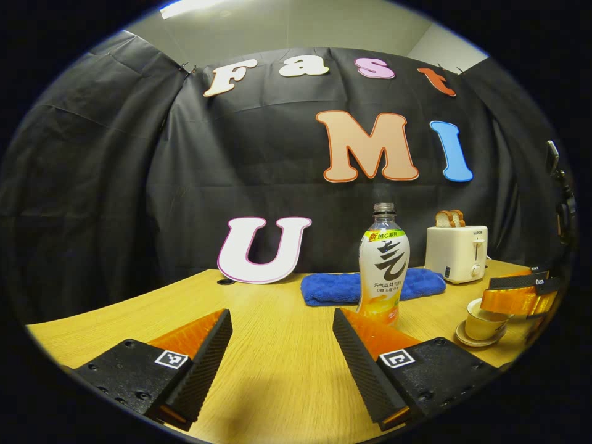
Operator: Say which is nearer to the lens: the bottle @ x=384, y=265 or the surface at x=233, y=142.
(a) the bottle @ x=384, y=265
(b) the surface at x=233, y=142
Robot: a
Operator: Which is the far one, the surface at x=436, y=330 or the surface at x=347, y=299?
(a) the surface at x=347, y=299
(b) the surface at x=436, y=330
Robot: a
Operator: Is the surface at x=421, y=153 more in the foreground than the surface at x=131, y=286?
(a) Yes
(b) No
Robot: b
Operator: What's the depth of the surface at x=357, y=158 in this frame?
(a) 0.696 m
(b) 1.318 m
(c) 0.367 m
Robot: a
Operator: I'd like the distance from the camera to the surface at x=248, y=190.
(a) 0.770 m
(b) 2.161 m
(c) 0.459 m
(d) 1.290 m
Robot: a
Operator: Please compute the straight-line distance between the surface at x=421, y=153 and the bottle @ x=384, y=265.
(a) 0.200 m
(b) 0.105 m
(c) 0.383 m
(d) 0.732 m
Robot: d
